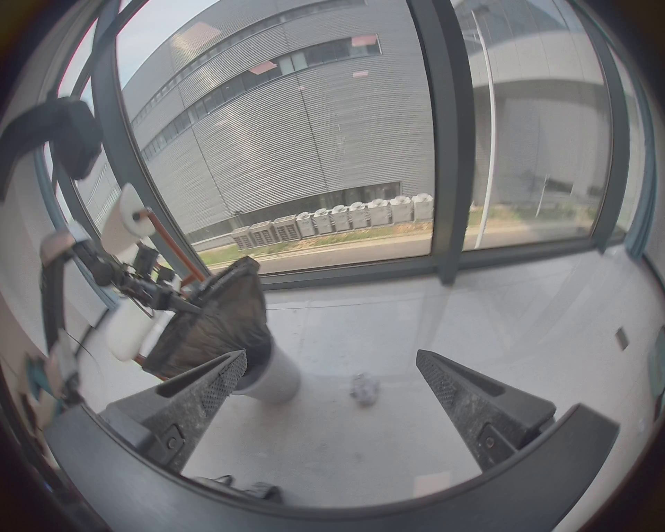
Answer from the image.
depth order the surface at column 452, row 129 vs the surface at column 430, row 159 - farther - The surface at column 430, row 159
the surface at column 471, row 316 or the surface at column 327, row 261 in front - The surface at column 471, row 316
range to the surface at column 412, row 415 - 42.3 cm
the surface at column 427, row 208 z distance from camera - 71.4 cm
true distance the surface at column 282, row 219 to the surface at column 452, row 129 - 76.5 cm
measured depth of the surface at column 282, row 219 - 82.9 cm
